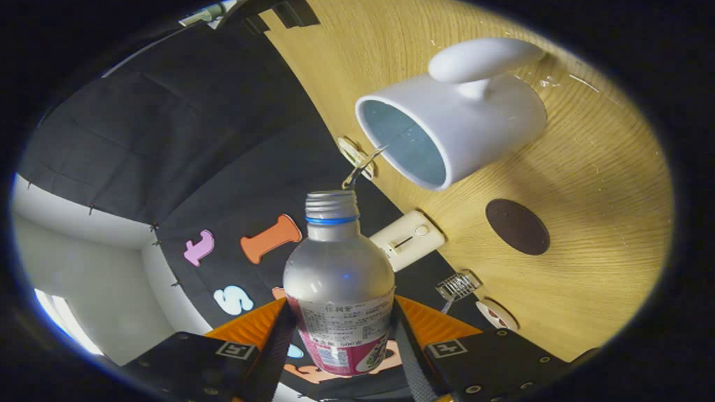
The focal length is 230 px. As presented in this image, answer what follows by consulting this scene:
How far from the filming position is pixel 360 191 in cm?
73.3

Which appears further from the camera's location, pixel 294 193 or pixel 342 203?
pixel 294 193

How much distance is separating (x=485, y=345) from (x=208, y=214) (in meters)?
0.963

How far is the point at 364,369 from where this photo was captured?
0.352 ft

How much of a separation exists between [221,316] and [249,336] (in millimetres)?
948

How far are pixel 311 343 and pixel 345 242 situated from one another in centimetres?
7.6

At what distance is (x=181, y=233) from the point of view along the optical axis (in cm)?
77.3

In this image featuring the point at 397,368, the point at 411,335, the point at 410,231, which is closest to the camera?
the point at 411,335

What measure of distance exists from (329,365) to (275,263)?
0.688 metres

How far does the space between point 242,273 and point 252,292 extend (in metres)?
0.093

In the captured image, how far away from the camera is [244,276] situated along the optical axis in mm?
727

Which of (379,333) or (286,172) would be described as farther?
(286,172)

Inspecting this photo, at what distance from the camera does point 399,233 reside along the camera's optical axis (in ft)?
1.468

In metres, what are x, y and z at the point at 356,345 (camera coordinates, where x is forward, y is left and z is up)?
(0.100, -0.002, -0.090)

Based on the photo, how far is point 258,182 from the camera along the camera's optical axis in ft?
2.530

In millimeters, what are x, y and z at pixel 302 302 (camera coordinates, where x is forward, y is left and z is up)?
(99, 26, -57)

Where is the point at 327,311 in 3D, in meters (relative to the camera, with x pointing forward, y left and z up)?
(0.095, 0.013, -0.059)

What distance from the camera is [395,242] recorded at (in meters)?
0.451

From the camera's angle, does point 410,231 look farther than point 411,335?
Yes

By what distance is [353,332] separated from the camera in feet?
0.322

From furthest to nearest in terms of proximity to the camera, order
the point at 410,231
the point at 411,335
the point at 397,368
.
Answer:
the point at 397,368, the point at 410,231, the point at 411,335

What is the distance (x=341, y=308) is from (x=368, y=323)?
2.0cm

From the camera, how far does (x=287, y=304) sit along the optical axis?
117 mm
